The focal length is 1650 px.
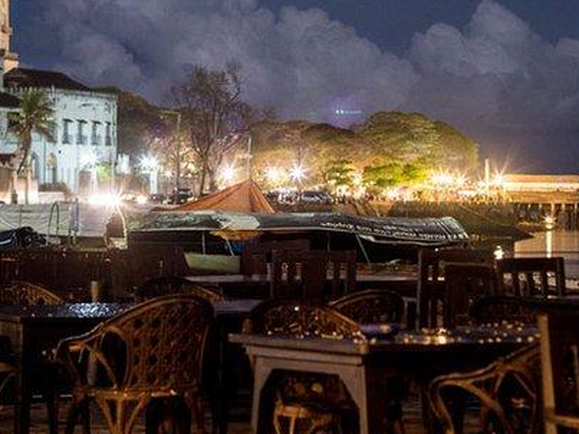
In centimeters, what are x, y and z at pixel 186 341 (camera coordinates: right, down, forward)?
(-54, 65, 871)

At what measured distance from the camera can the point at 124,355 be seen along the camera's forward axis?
1023cm

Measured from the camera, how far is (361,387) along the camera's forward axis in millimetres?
6653

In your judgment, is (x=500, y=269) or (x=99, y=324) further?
(x=500, y=269)

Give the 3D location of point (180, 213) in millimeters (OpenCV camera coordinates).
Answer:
(-2068, -66, 31331)

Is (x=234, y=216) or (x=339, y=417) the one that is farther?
(x=234, y=216)

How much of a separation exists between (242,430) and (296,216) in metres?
18.6

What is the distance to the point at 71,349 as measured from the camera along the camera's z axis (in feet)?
28.1

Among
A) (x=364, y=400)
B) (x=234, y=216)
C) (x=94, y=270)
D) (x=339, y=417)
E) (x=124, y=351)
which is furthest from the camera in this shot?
(x=234, y=216)

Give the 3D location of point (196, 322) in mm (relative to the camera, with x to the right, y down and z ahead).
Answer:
(-492, 556, 8728)

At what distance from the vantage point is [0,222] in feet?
126

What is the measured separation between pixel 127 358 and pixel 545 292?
13.9ft

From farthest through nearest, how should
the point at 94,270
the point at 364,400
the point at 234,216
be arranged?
the point at 234,216, the point at 94,270, the point at 364,400

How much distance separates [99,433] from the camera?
455 inches

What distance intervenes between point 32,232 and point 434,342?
23.4 metres

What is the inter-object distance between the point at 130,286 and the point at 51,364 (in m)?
3.31

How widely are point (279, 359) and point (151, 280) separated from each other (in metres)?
3.61

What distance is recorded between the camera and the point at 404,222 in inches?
1319

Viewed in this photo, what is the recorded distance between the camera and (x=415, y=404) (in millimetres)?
13930

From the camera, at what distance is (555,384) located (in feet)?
18.8

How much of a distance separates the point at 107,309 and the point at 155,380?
65 cm

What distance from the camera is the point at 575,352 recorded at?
5.84 meters
